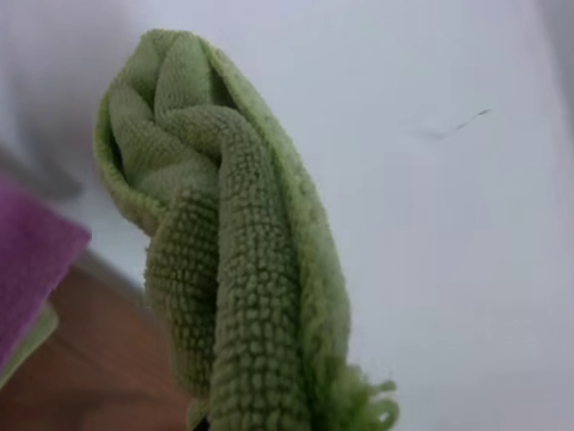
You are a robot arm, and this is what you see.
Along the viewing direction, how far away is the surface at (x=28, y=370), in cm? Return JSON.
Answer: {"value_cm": 28.8}
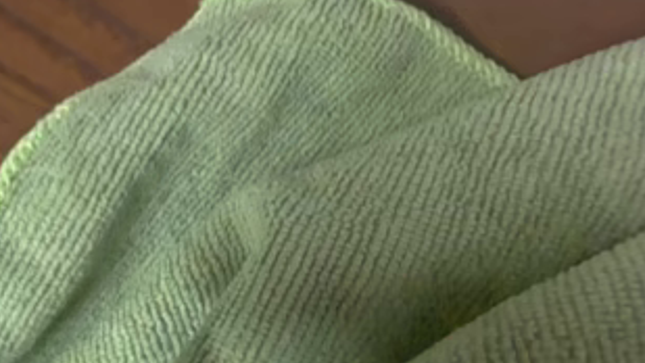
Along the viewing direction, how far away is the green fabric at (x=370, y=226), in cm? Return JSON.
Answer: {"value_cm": 12.9}
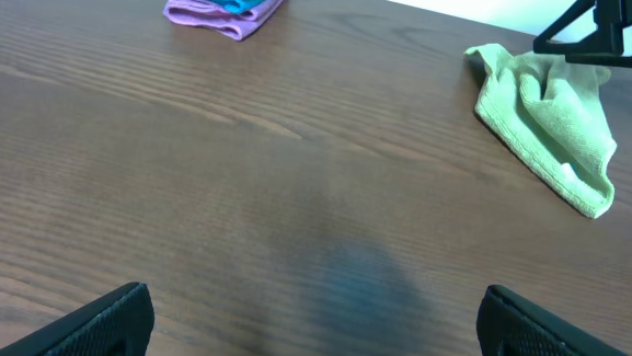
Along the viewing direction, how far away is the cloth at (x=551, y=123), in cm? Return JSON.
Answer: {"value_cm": 34.1}
